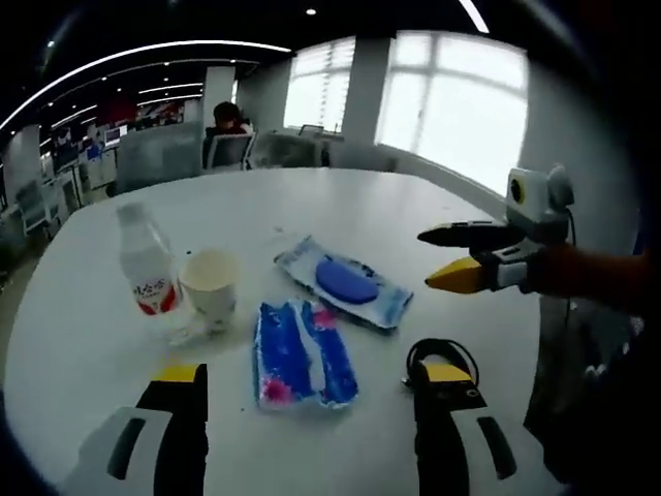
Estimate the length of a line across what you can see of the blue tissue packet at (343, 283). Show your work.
Real size ≈ 20.9 cm
Edges: (289, 251), (401, 317)
Apparent size = √((401 - 289)² + (317 - 251)²) = 130 px
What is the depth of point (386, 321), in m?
0.289
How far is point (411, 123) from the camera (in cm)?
198.6
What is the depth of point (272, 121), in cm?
397.9
